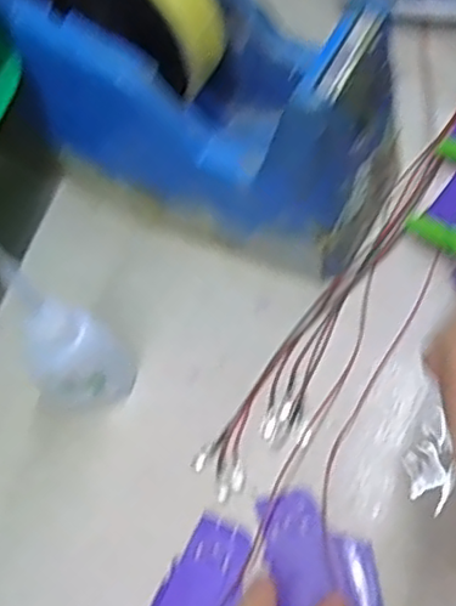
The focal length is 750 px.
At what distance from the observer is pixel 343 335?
0.314 meters

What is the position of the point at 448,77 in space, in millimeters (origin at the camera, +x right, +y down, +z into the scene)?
(105, -106, 366)

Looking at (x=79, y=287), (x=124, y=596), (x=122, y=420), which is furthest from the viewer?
(x=79, y=287)

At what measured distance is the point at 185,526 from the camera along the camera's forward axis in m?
0.282

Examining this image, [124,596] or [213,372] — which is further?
[213,372]

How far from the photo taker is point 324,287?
1.058 feet

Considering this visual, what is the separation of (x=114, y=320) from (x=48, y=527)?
3.57 inches

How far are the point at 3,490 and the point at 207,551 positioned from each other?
3.33 inches

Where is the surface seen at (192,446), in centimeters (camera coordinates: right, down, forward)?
(-1.4, 5.7, 29.6)

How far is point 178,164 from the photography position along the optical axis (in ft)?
1.013

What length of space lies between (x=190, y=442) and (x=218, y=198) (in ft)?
0.324

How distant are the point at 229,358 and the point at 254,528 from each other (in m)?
0.072

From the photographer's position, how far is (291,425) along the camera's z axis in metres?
0.296

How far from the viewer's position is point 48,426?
1.013 ft

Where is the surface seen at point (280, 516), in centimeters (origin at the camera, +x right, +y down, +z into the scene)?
(2.0, 8.1, 27.9)

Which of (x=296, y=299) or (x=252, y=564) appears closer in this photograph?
(x=252, y=564)

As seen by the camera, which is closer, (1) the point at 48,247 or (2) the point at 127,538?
(2) the point at 127,538

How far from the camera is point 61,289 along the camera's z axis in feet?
1.111

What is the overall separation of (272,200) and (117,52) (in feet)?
0.250

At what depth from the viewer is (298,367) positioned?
30.7 centimetres

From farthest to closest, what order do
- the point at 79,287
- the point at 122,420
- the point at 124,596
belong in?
the point at 79,287
the point at 122,420
the point at 124,596

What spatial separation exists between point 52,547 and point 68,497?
0.065ft

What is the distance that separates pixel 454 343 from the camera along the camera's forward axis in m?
0.214
